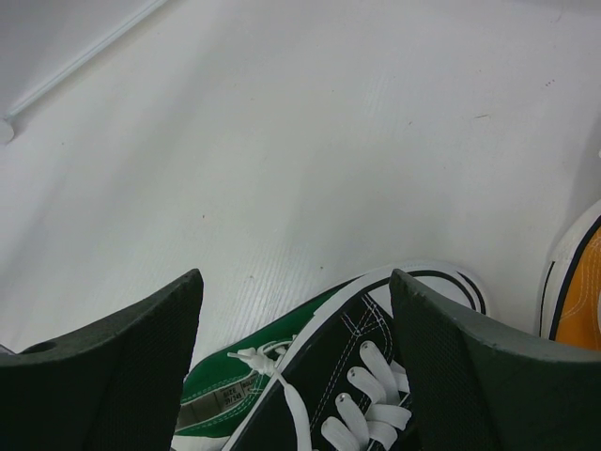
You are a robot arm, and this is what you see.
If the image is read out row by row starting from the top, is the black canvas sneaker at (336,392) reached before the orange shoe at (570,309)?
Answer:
no
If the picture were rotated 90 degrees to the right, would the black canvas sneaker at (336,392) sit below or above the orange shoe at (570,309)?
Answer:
above
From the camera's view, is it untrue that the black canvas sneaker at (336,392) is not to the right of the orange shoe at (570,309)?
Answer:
no
